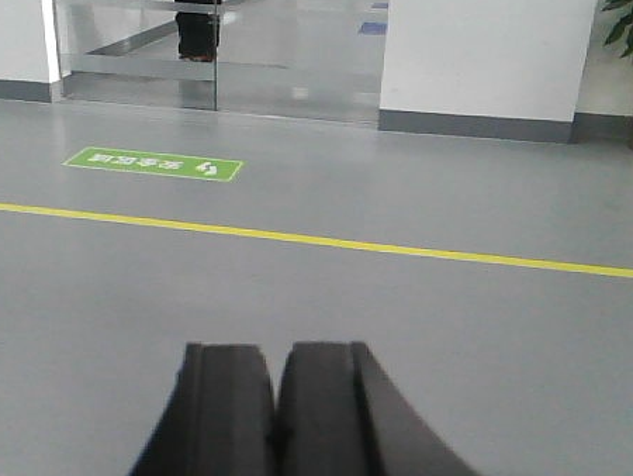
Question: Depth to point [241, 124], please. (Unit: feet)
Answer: 11

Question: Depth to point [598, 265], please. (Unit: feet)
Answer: 7

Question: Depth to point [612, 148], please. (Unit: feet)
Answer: 11

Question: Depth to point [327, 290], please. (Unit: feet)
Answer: 7

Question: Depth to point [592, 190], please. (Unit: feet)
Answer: 9

